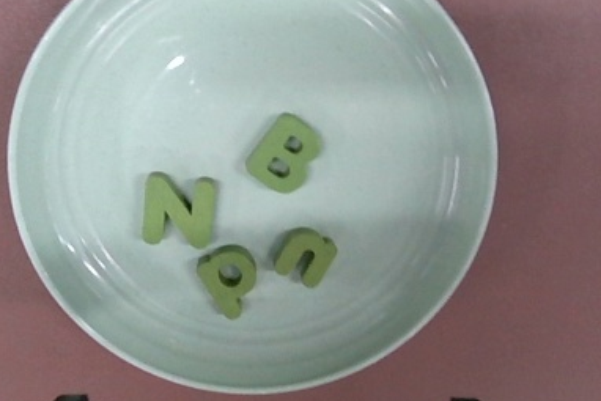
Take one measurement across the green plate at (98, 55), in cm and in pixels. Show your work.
Physical size ≈ 19.7 cm
Edges: (8, 158), (496, 158)
Size in the image = 496 - 8 = 488 px
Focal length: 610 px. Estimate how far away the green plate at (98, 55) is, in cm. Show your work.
Distance from the camera = focal length · physical size / size in the image = 610 · 19.7 / 488 = 24.6 cm
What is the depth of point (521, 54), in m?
0.276
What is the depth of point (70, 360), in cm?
29.5
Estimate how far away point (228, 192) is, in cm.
27.5
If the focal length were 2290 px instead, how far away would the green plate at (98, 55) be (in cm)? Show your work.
Distance from the camera = focal length · physical size / size in the image = 2290 · 19.7 / 488 = 92.4 cm
